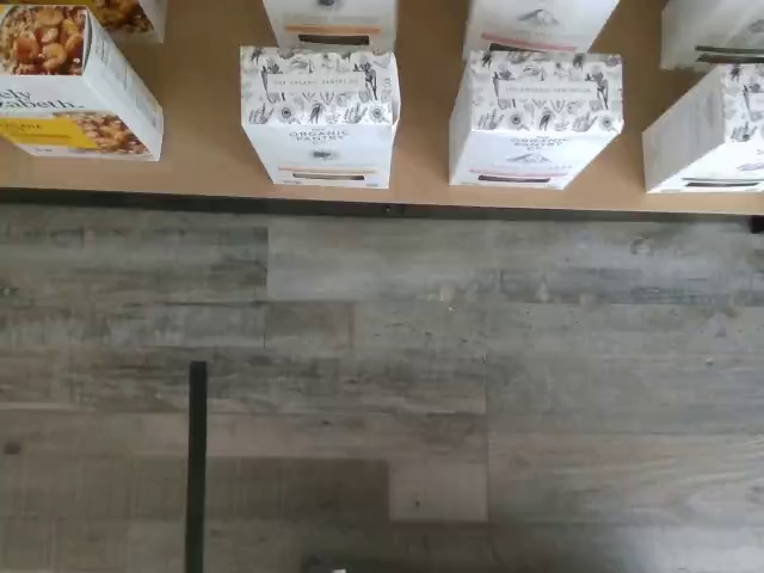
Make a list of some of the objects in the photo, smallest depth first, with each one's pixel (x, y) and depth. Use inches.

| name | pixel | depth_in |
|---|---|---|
| white yellow cereal box | [66, 88] | 22.2 |
| white patterned box | [310, 117] | 22.2 |
| white patterned box | [533, 119] | 22.5 |
| white patterned box | [712, 140] | 23.5 |
| white patterned box | [698, 35] | 27.1 |

